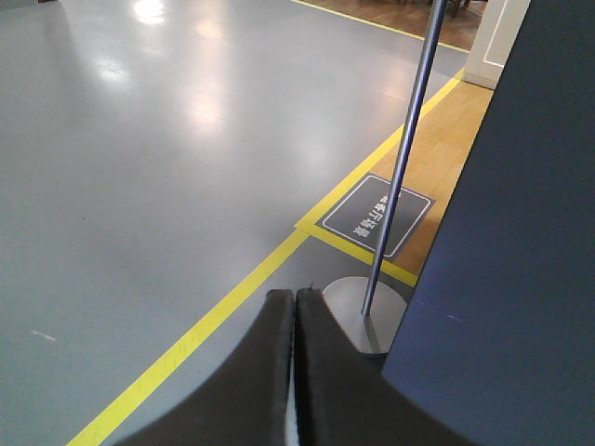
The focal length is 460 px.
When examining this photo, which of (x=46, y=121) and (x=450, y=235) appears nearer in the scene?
(x=450, y=235)

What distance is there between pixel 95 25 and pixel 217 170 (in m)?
2.014

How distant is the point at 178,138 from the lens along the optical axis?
6.769 feet

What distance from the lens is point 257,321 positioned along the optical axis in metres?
0.099

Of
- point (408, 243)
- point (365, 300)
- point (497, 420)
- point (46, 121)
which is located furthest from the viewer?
point (46, 121)

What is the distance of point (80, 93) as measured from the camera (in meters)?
2.350

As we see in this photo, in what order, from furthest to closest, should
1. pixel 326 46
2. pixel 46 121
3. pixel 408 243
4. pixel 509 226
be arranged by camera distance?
pixel 326 46
pixel 46 121
pixel 408 243
pixel 509 226

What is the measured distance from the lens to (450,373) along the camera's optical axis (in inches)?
28.54

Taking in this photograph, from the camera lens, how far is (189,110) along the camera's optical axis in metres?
2.288

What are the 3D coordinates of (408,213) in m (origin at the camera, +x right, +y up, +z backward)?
(0.427, -0.018, -1.764)

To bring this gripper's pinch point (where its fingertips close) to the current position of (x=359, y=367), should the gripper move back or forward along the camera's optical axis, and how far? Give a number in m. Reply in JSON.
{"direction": "back", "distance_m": 0.039}

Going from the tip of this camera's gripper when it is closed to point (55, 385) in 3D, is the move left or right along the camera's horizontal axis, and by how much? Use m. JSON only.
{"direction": "left", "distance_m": 0.587}

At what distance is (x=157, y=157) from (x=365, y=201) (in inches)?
34.80

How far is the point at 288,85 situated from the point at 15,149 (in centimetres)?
139.3

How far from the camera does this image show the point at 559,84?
435 millimetres

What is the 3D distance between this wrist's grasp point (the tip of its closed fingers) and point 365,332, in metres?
1.212

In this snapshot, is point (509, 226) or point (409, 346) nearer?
point (509, 226)

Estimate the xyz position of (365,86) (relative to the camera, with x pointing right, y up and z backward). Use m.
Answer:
(0.401, 0.713, -2.692)

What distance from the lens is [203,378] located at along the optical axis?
1.155 metres

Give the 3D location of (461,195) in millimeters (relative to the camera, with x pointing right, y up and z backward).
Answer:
(197, 16, -553)

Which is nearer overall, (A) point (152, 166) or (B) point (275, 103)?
(A) point (152, 166)

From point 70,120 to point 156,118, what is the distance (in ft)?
1.254

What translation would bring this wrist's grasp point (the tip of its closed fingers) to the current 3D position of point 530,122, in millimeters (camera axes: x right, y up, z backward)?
(235, 117, -347)

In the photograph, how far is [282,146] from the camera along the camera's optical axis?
6.834ft

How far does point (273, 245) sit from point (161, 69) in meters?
1.619

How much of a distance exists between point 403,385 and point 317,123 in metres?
1.663

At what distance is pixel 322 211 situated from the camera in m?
1.722
